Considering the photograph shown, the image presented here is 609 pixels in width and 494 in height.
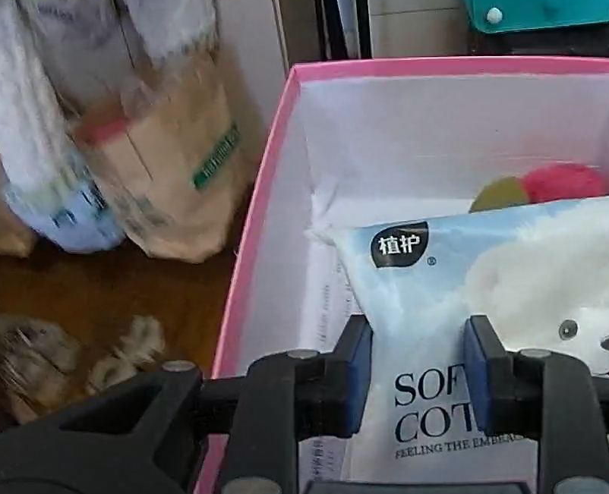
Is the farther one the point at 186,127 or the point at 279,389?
the point at 186,127

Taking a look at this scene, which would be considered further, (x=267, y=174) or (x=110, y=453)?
(x=267, y=174)

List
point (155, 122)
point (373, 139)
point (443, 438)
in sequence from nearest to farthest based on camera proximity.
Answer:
point (443, 438) < point (373, 139) < point (155, 122)

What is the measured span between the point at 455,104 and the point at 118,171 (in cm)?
77.1

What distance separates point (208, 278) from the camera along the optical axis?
4.247 feet

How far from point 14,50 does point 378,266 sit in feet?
2.37

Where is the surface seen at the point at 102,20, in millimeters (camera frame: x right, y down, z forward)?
(-473, -488, 1144)

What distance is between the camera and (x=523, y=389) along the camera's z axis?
0.336 feet

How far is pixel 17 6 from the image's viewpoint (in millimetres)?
662

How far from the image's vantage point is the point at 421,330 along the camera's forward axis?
158mm

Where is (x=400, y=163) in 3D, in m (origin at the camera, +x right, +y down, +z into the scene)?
(0.061, -0.054, 0.358)

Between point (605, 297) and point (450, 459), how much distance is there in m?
0.07

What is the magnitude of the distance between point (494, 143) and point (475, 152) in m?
0.01

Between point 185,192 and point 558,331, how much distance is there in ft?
3.06

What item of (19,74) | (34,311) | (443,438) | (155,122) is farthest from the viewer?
(34,311)

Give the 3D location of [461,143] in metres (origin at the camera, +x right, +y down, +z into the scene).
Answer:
(0.097, -0.065, 0.340)

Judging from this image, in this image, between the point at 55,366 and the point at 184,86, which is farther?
the point at 55,366

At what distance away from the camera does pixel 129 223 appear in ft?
3.50

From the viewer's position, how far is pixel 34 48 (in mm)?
714

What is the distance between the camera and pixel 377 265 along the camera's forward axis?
0.534 feet

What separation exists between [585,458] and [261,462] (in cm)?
4.3

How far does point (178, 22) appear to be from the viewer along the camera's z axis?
1050 mm

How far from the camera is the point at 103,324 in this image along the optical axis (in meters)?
1.22
